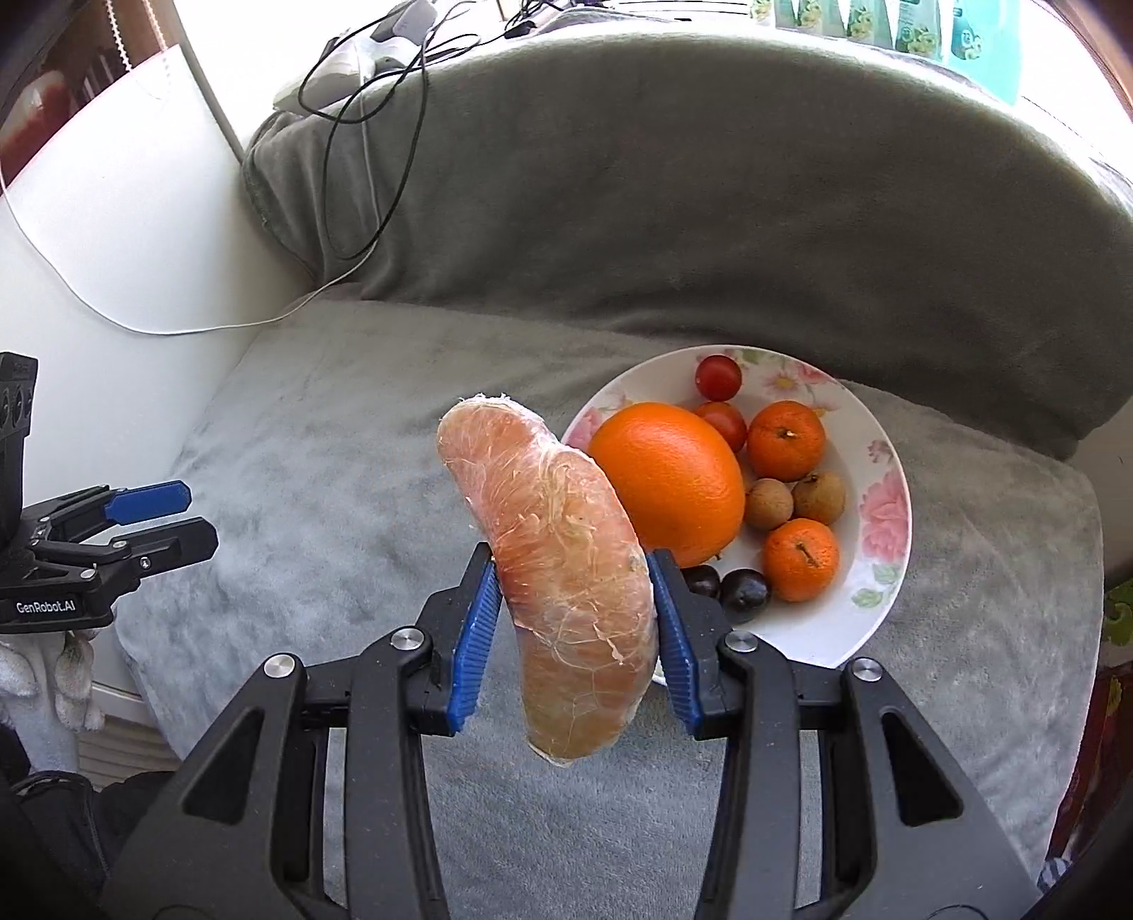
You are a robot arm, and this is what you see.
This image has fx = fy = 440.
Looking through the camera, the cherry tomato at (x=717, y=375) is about 21.4 cm away.
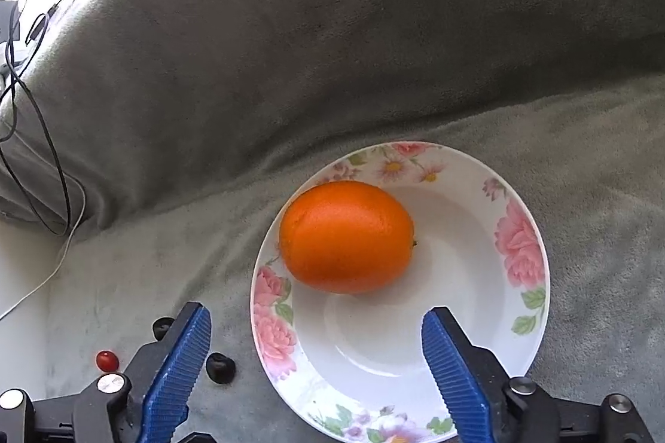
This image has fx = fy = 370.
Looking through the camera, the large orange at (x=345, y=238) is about 18.8 cm away.
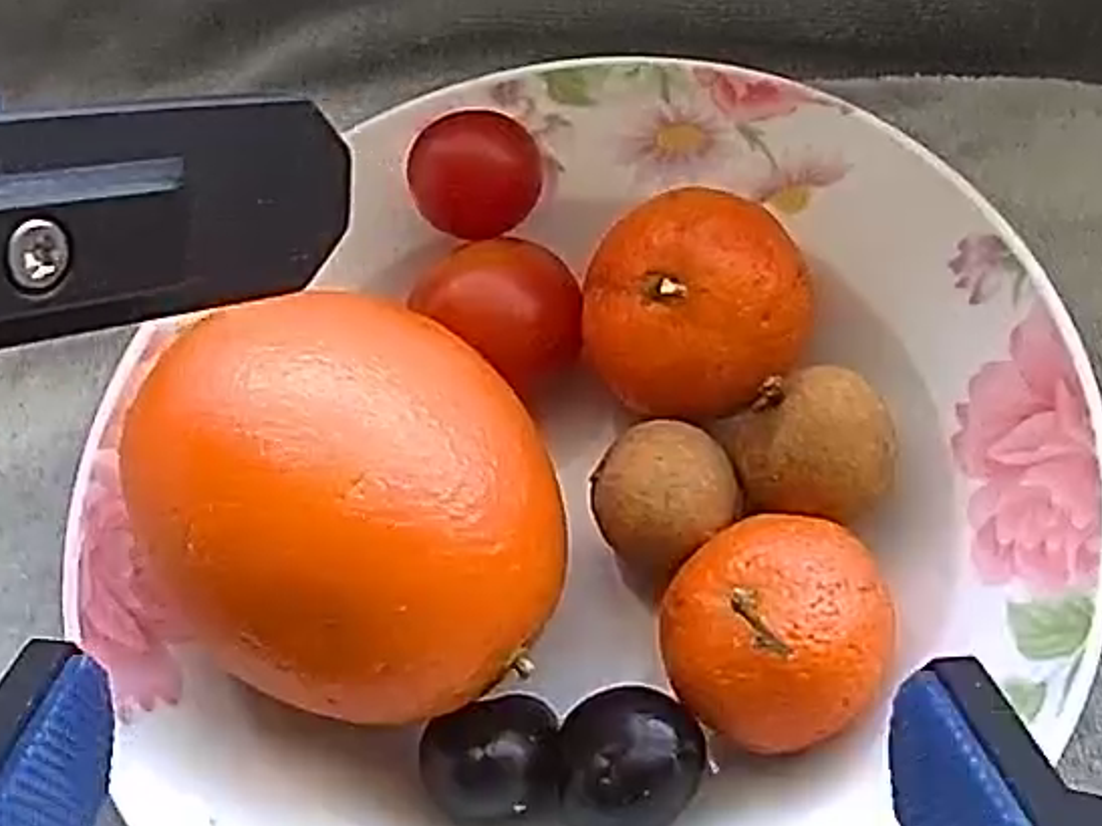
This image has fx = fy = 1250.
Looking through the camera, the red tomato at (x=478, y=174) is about 22.9 cm away.
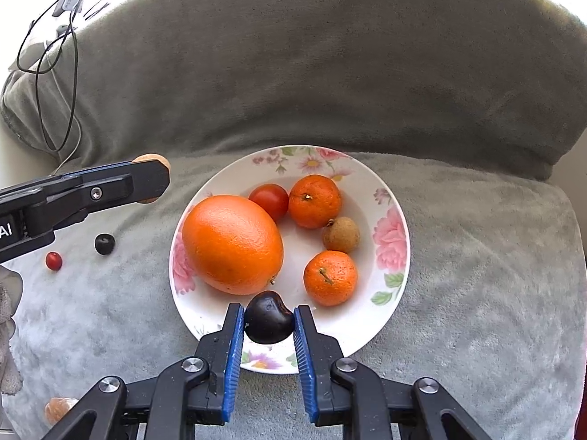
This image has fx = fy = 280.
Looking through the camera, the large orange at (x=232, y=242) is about 16.9 cm away.
